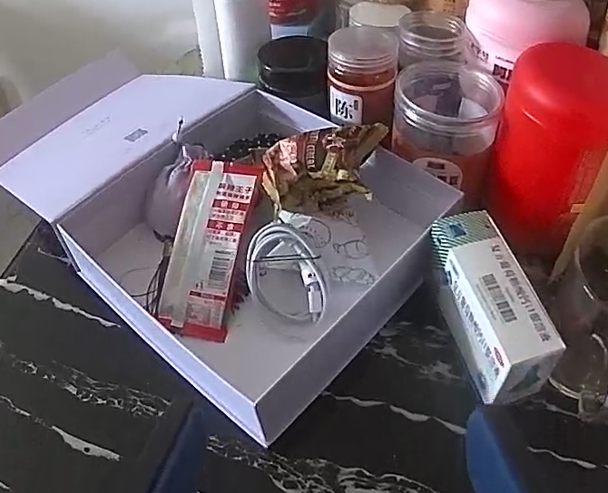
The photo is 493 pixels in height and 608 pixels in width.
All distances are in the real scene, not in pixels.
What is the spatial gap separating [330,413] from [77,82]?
496mm

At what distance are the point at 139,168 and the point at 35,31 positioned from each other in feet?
1.657

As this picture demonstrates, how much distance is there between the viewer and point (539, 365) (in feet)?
0.997

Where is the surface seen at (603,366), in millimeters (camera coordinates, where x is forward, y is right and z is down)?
(295, 179, 72)

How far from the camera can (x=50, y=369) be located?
384 millimetres

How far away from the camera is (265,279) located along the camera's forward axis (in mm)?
424

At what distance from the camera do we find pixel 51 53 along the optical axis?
2.570 feet

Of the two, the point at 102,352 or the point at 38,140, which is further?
the point at 38,140

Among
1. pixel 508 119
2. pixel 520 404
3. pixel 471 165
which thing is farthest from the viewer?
pixel 471 165

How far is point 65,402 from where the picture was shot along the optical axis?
1.200 ft

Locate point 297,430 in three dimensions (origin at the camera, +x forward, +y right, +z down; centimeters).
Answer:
(34.9, -0.5, 12.0)

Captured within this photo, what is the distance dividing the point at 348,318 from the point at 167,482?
10.00 inches

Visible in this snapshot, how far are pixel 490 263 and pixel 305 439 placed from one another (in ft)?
0.540

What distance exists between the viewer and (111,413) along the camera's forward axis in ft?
1.183

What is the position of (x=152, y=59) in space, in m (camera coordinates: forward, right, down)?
(0.732, -0.213, -0.263)

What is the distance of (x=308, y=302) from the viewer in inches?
16.09

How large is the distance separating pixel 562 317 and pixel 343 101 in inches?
10.00

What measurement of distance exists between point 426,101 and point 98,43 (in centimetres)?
53.3

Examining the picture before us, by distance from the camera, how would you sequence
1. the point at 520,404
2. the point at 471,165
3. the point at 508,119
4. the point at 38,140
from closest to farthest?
the point at 520,404 < the point at 508,119 < the point at 471,165 < the point at 38,140

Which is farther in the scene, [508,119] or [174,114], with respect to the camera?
[174,114]

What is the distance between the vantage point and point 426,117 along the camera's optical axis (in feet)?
1.264

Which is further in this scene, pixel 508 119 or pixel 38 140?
pixel 38 140

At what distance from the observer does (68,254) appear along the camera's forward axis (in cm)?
43.8
